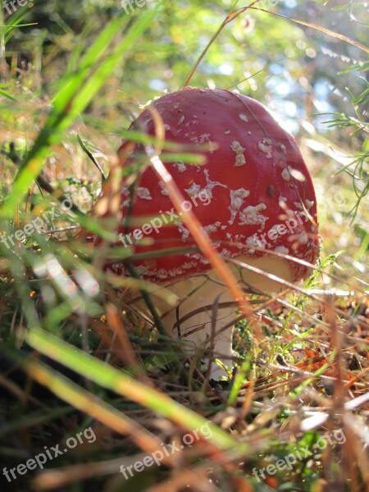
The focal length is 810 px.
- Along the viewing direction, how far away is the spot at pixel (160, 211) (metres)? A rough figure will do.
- 0.30 m
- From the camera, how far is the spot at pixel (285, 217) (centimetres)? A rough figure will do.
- 29 cm
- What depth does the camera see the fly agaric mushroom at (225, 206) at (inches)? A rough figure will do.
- 12 in
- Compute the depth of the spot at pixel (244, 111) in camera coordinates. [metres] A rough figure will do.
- 0.31 m
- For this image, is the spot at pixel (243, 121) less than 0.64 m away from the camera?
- Yes
